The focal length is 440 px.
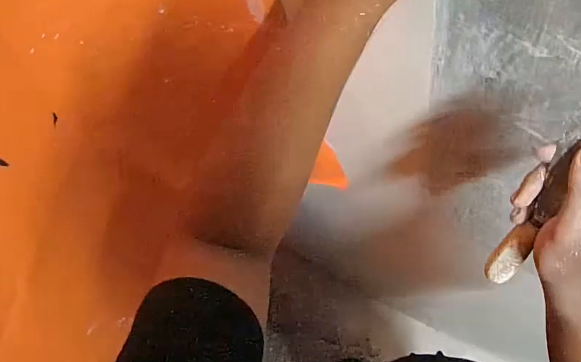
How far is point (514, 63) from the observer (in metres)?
0.320

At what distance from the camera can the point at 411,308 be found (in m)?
1.453

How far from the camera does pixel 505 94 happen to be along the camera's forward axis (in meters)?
0.358

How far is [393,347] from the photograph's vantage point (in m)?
1.593

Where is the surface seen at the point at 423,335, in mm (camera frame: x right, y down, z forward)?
(474, 596, 1563)

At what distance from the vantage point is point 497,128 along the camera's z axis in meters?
0.406

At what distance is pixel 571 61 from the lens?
0.277 metres

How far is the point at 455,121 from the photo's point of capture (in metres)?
0.443

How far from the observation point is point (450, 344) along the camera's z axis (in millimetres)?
1515

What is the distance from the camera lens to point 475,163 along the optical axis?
483mm
